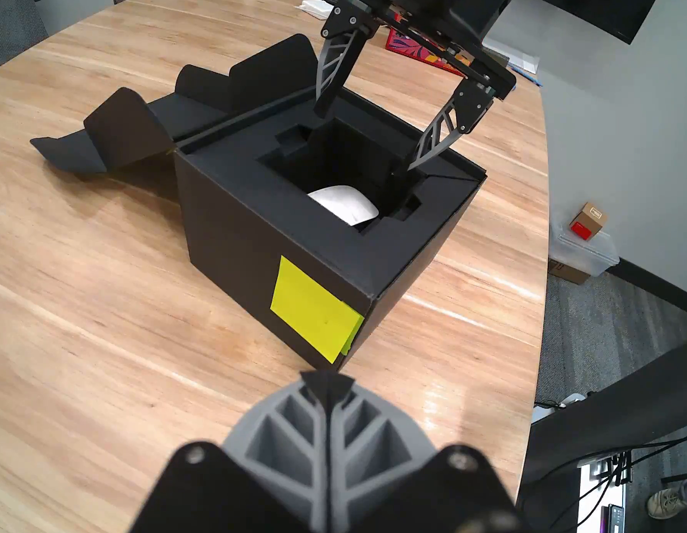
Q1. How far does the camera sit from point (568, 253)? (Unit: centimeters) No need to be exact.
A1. Roughly 159 cm.

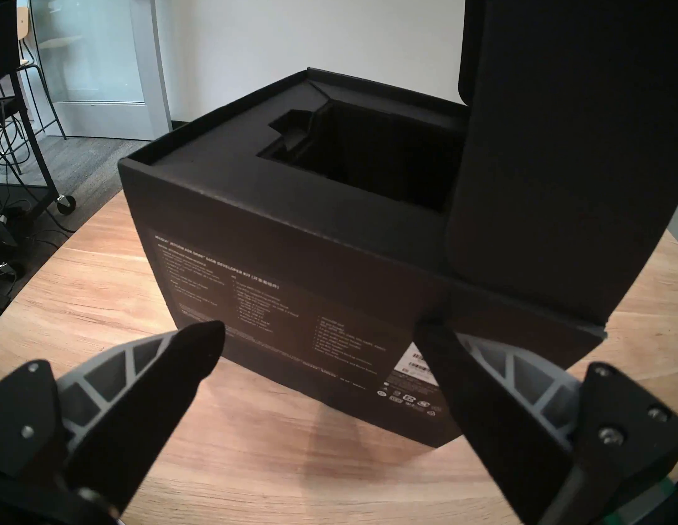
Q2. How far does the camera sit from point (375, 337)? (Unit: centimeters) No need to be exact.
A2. Roughly 14 cm.

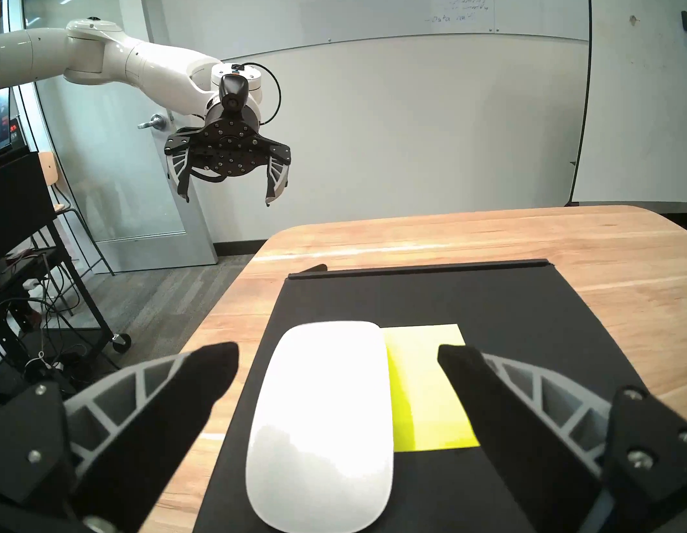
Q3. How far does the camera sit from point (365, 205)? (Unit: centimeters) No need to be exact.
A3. Roughly 200 cm.

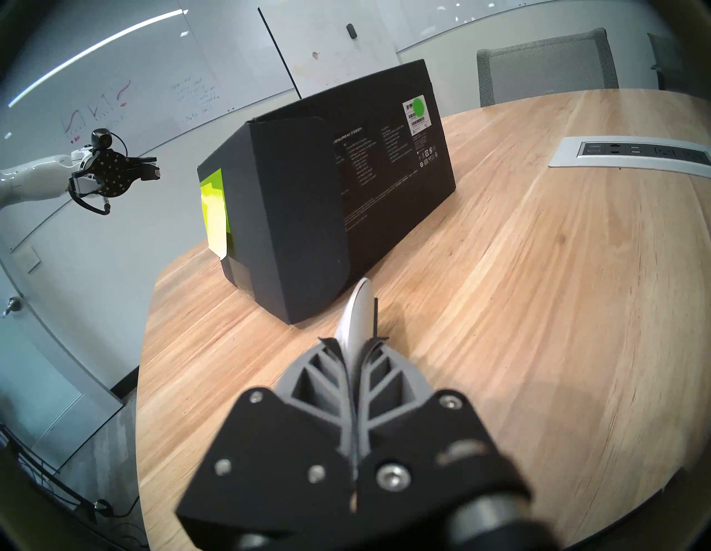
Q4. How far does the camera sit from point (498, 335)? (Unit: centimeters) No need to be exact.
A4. Roughly 15 cm.

